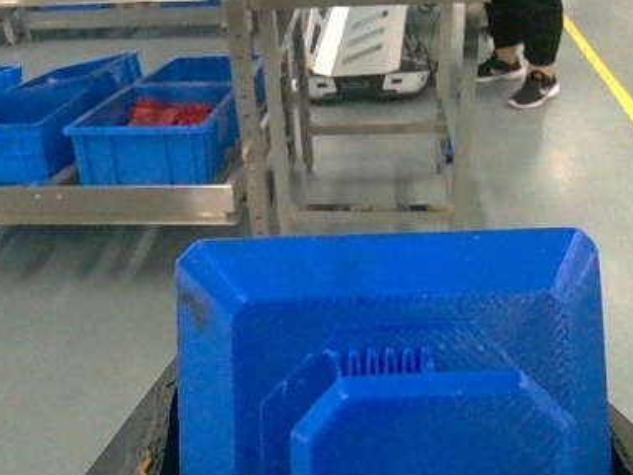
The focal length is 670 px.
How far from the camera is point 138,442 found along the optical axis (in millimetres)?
74

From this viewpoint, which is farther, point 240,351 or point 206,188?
point 206,188

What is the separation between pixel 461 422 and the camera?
0.211ft

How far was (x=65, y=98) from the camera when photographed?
6.641 ft

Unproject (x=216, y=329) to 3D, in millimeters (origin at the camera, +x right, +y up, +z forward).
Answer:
(-10, -9, 68)

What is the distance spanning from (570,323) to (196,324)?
3.8cm

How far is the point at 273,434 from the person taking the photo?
2.63 inches

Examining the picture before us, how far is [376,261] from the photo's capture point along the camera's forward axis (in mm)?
71

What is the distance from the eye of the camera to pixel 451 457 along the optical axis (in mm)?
64

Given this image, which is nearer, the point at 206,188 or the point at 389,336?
the point at 389,336

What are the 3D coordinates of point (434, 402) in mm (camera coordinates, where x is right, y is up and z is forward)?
(11, -16, 64)

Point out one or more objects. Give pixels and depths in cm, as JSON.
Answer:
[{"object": "upright post", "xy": [243, 25], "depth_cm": 150.8}]

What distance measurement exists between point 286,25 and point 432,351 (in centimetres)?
183.1

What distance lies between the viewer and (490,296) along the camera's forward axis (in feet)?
0.22

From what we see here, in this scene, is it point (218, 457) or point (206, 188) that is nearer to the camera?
point (218, 457)

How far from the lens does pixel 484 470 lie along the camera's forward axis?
0.07 meters

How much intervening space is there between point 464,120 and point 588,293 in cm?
162.7
